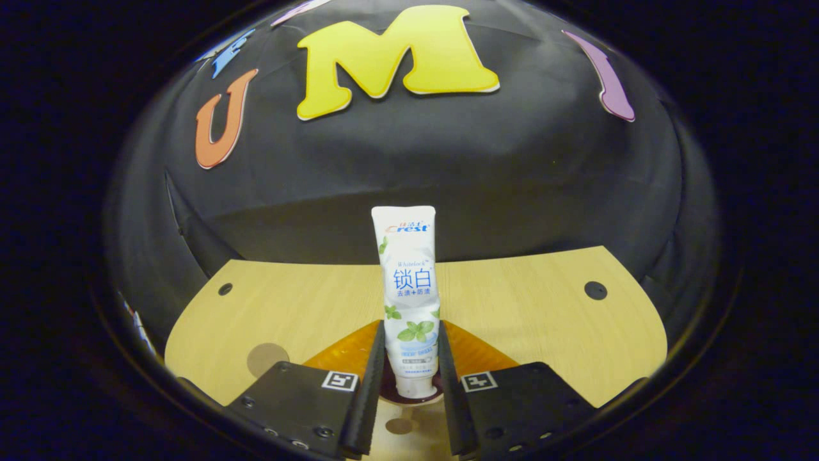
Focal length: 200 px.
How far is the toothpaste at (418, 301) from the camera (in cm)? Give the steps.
True size ≈ 3.4 cm
Opposite edges: (383, 303), (439, 300)
Size in the image = √((439 − 383)² + (303 − 300)²) = 56 px
Depth = focal length × true size ÷ size in the image = 200 × 3.4 ÷ 56 = 12.1 cm
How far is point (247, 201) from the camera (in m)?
0.383
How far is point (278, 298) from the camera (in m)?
0.367
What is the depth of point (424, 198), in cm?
34.3
